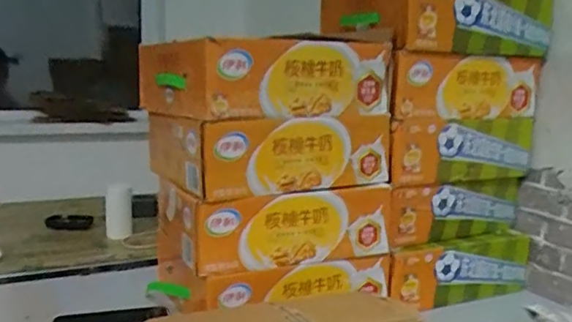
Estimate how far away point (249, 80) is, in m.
0.818
